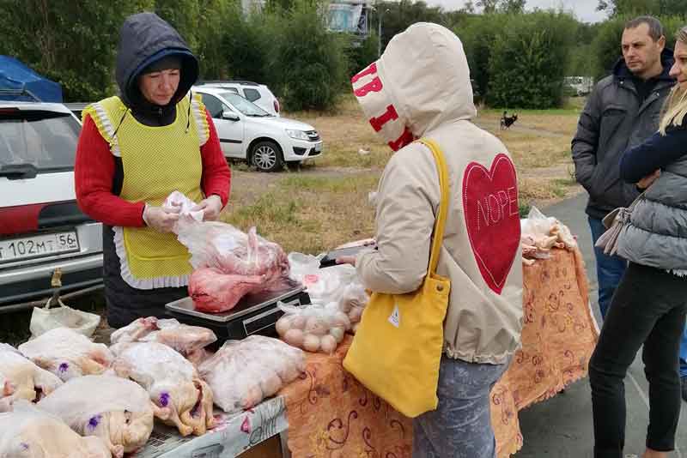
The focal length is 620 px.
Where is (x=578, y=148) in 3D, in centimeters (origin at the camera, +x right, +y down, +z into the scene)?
(143, -49, 379)

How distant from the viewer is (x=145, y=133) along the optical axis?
8.29 ft

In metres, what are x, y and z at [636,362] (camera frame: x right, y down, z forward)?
(1.98, 0.90, 4.20)

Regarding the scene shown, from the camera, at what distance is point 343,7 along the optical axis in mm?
43719

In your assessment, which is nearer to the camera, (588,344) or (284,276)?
(284,276)

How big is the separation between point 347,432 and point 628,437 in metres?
1.93

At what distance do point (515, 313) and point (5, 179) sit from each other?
3.45 meters

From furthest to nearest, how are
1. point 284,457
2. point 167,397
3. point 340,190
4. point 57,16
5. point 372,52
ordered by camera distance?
point 372,52, point 57,16, point 340,190, point 284,457, point 167,397

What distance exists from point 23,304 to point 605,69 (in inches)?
1415

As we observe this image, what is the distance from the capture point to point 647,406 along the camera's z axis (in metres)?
3.67

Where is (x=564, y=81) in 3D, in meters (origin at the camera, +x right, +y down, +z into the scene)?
(12.15, -8.14, 34.16)

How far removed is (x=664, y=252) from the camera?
2.45m

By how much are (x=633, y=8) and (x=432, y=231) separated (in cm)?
5497

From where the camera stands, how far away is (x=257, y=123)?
1298cm

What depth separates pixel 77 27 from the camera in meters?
12.9

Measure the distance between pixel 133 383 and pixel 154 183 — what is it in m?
1.07

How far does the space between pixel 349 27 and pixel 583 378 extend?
4297 centimetres

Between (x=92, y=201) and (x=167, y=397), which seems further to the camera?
(x=92, y=201)

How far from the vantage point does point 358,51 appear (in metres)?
38.8

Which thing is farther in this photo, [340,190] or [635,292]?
[340,190]

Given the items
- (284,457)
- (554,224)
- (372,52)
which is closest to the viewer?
(284,457)

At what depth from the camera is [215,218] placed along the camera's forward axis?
262 cm

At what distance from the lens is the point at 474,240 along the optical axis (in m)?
1.95
